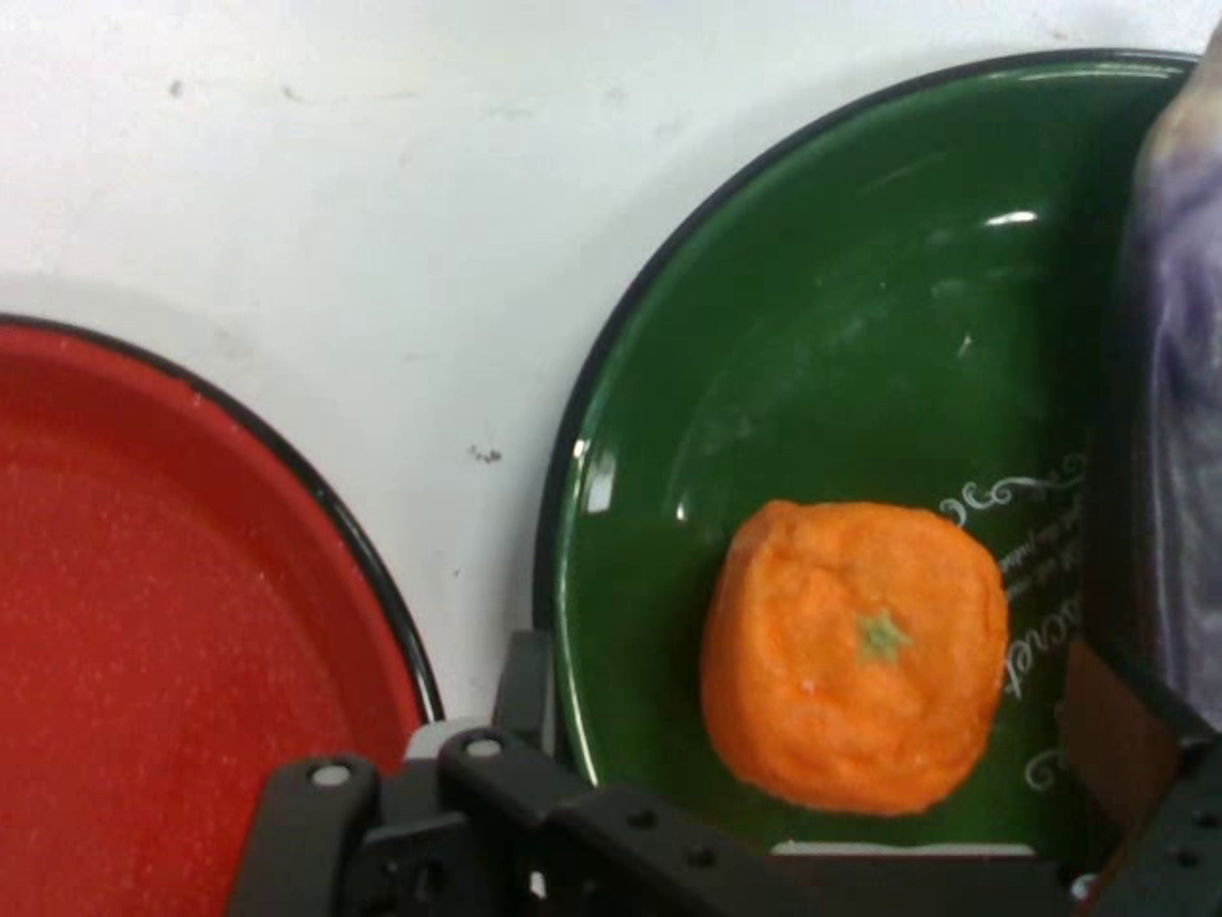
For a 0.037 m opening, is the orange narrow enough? no
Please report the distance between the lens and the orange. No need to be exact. 0.20 m
